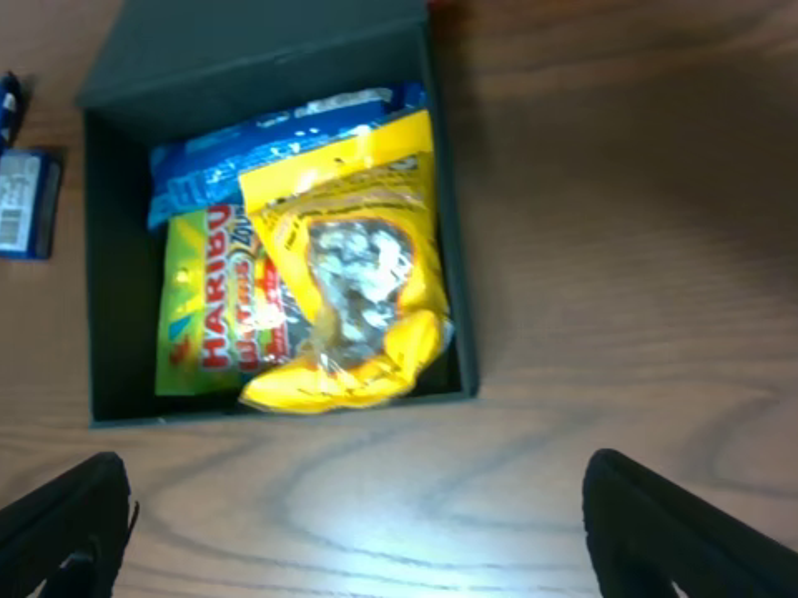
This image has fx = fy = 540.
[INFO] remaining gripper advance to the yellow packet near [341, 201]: 19.1 centimeters
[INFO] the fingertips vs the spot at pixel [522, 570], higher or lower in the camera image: higher
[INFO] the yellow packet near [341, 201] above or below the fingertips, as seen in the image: above
